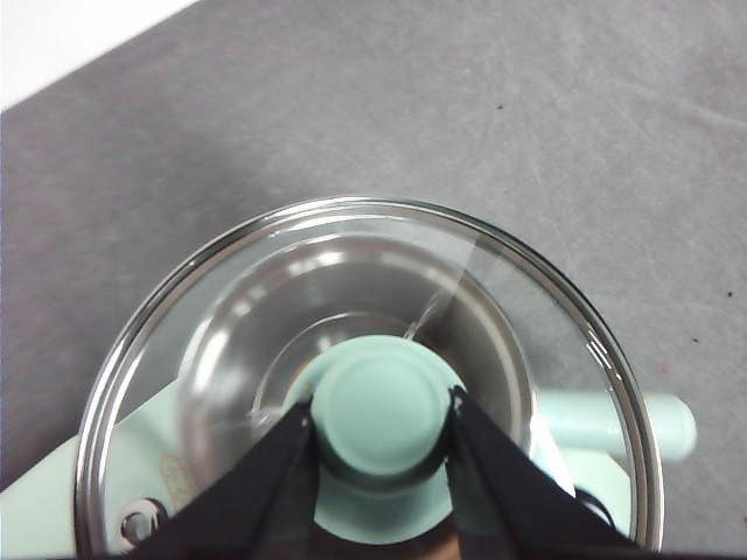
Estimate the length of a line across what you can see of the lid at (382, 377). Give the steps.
Physical size ~ 15.2 cm
Opposite edges: (98, 377), (632, 377)
Apparent size = 632 - 98 = 534 px
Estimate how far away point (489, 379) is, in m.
0.17
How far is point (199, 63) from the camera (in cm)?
48.2
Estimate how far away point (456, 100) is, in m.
0.48
